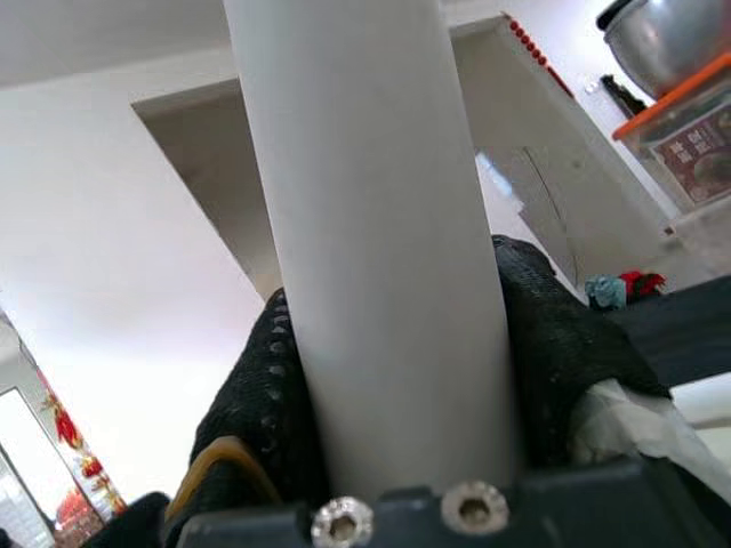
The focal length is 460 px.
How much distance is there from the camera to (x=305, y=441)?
63 millimetres

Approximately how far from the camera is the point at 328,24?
5.8 centimetres

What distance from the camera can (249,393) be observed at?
6.0cm

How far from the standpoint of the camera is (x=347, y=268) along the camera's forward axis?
0.198 feet

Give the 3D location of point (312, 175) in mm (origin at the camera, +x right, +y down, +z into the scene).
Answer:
(-7, -12, 60)

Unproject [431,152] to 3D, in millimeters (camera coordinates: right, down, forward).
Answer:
(8, -15, 60)

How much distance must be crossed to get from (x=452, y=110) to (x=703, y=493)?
6.1cm

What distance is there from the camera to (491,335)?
2.56 inches

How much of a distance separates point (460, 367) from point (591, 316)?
0.067 ft

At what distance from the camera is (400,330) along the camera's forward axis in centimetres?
6.0

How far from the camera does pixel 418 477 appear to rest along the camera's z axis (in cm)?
6.3

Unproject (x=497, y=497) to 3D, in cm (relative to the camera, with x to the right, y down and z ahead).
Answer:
(1.6, 2.9, 5.8)

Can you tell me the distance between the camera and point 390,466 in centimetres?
6.3

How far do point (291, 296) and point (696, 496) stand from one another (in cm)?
6.1

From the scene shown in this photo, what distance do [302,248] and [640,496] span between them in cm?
5.3

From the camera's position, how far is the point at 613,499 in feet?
0.19

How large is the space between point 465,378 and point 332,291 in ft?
0.07
